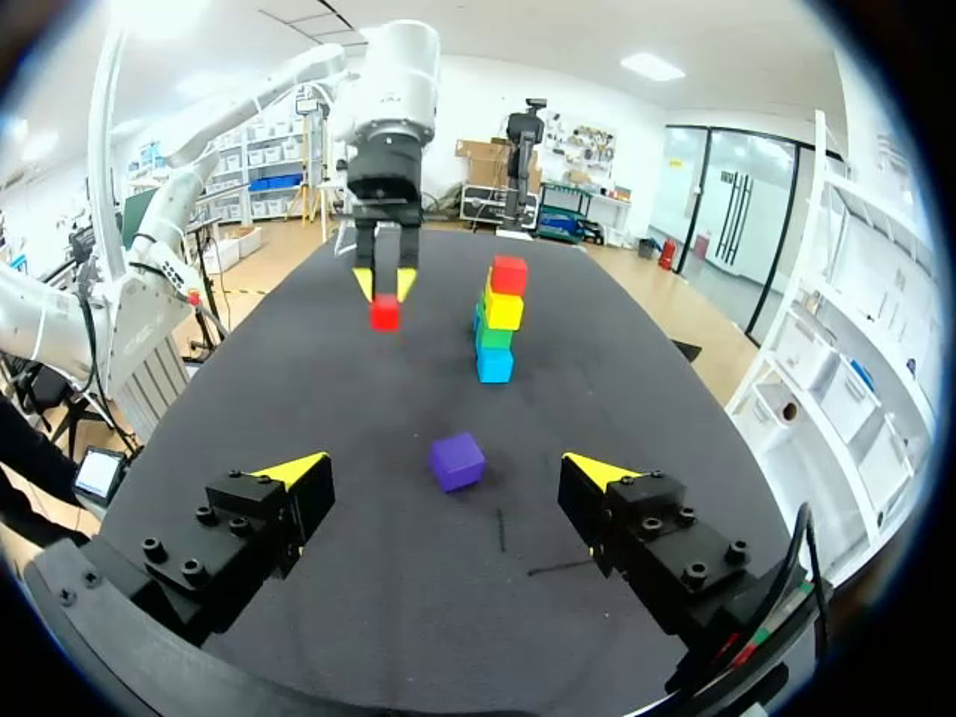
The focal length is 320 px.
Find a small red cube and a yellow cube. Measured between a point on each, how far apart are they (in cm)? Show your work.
Small red cube: at (386, 309), depth ≈ 33.2 cm
Yellow cube: at (502, 306), depth ≈ 29.8 cm
Gap across the image ≈ 11.9 cm
Depth gap = 33.2 − 29.8 = 3.4 cm
Straight-line distance = √(gap across the image² + depth gap²) = √(11.9² + 3.4²) = 12.4 cm
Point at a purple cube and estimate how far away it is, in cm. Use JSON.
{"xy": [456, 459], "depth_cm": 21.1}
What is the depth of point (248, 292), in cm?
211.1
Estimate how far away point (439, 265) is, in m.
0.600
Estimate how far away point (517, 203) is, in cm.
255.9
